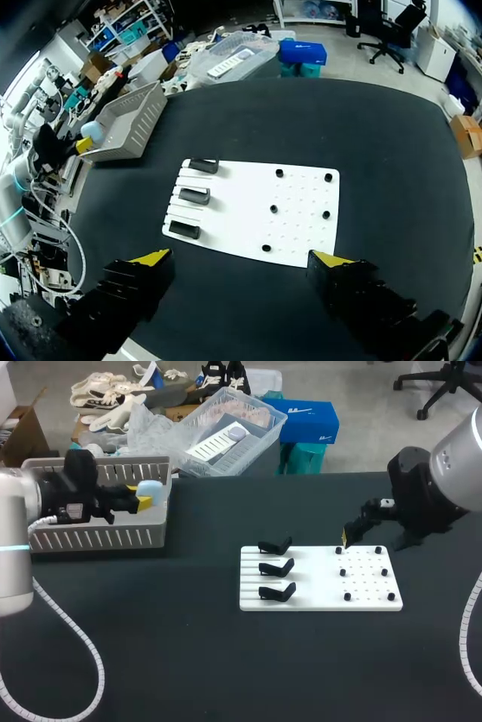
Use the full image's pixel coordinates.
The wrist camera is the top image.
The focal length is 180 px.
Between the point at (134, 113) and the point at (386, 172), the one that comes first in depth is the point at (386, 172).
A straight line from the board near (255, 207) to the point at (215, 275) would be 0.131 m long.
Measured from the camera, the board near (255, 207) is 0.286 m away.
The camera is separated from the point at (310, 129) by 0.325 m.
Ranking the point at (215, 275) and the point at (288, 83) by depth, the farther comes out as the point at (288, 83).
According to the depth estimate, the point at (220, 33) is 1.022 m from the camera.
